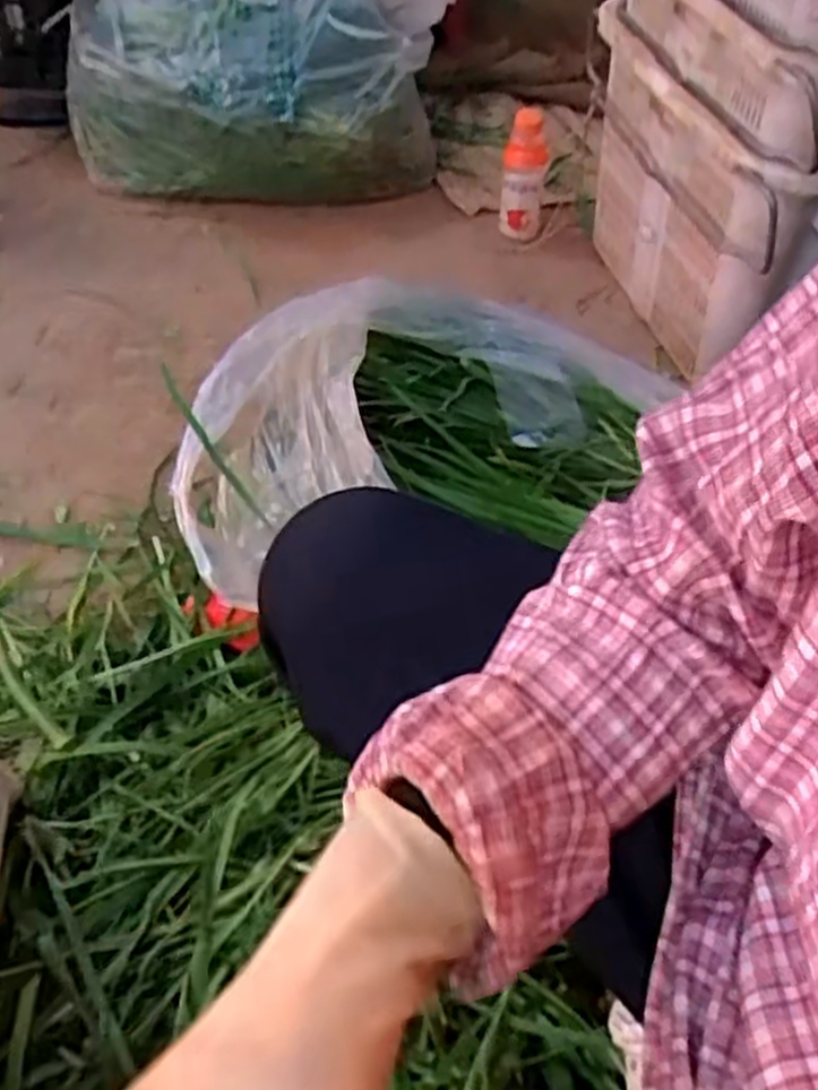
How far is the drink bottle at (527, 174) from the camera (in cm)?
136.6
